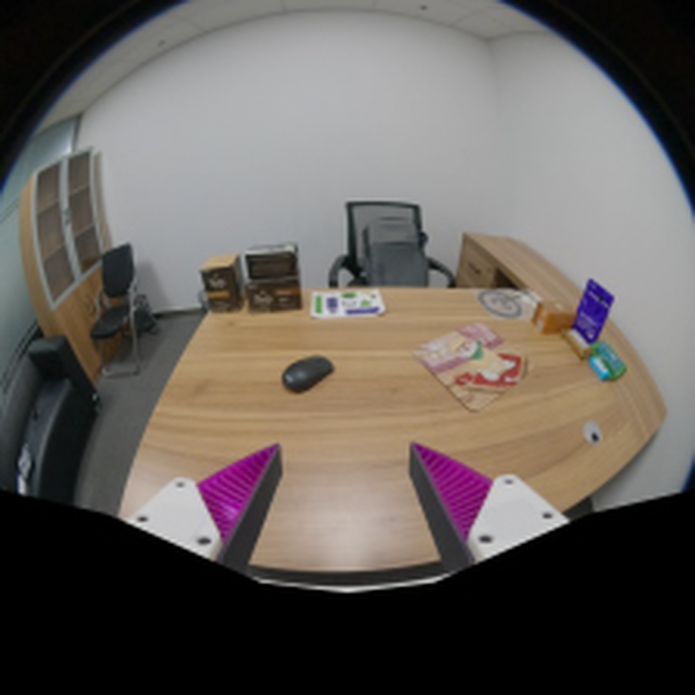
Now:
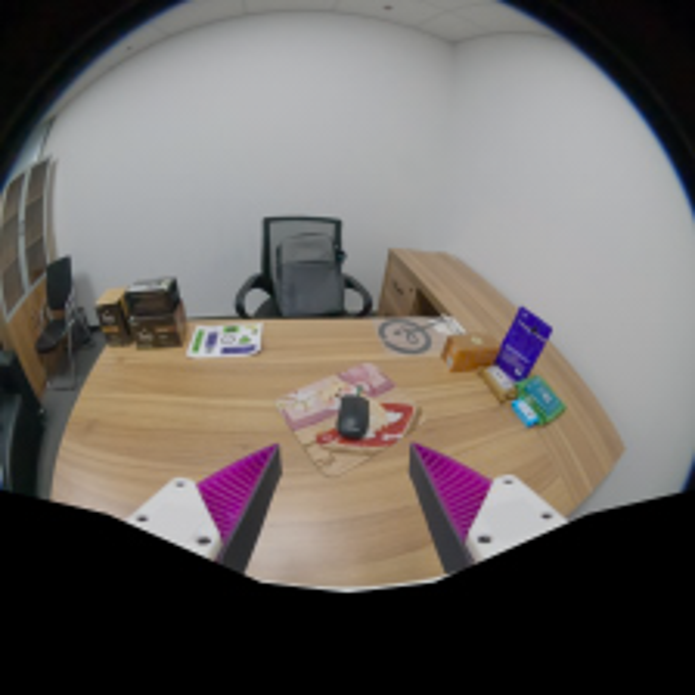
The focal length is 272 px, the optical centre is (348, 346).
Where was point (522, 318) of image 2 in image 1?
[591, 289]
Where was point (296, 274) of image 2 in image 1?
[384, 254]
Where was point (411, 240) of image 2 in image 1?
[477, 225]
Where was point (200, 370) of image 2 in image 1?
[329, 328]
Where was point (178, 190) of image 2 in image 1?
[249, 178]
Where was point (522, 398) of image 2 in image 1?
[596, 356]
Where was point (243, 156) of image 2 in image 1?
[314, 146]
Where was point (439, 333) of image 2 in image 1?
[525, 303]
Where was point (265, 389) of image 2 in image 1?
[398, 342]
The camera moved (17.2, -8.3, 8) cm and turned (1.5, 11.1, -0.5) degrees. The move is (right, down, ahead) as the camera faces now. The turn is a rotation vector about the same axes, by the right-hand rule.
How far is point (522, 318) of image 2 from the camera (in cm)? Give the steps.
In image 1: (591, 289)
Lens distortion: too large to triangulate
Depth by eye ≈ 63.9 cm
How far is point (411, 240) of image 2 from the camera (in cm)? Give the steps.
In image 1: (477, 225)
Lens distortion: too large to triangulate
Depth by eye ≈ 181.3 cm
